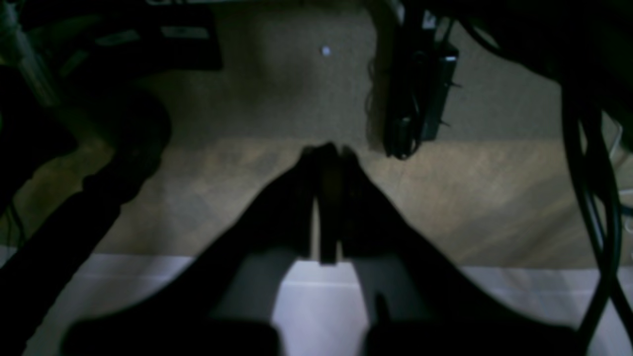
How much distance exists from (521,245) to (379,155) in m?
0.584

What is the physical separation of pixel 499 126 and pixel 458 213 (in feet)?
0.875

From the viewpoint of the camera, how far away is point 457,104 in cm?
52.7

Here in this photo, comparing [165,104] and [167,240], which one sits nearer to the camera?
[165,104]

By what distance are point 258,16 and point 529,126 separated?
22.47 inches

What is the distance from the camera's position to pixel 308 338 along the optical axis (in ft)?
2.709

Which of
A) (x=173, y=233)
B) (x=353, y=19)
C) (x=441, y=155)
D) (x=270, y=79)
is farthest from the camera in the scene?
(x=173, y=233)

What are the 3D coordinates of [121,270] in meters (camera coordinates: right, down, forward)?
(-0.682, 0.305, 0.907)

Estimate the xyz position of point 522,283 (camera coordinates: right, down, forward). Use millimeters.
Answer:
(686, 350, 911)

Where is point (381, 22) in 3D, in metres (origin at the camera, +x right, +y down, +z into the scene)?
(0.097, -0.259, 0.438)

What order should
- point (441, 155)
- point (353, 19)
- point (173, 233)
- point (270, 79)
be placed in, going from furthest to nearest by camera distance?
point (173, 233) > point (441, 155) > point (270, 79) > point (353, 19)

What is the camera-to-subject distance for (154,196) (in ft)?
2.430

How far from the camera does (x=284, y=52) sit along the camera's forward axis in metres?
0.478

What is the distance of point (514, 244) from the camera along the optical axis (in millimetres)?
817

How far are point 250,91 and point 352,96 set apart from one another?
0.662 ft

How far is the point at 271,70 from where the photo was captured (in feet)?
1.646

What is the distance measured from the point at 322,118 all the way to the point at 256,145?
0.166 meters

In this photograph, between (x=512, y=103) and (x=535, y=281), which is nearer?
(x=512, y=103)

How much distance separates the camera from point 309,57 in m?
0.481

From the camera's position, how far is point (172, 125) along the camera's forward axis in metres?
0.592

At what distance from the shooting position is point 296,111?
1.826ft

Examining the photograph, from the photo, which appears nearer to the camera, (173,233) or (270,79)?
(270,79)

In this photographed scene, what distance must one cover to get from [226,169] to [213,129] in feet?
0.363
